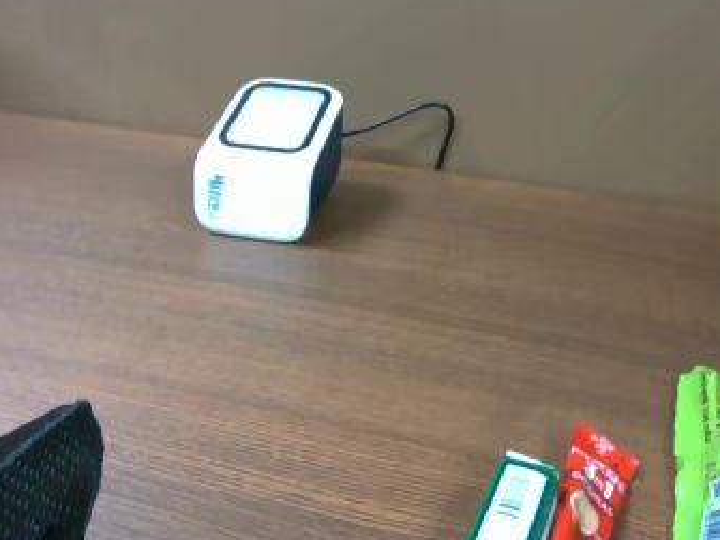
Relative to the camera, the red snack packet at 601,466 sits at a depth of 31.8 centimeters.
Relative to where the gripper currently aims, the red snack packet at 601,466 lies 7.5 centimeters to the right and 17.8 centimeters down.
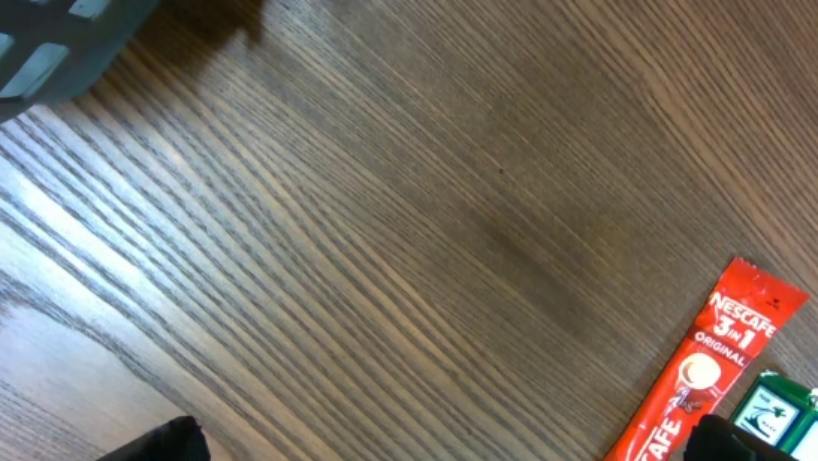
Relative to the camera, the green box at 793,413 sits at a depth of 20.9 centimeters.
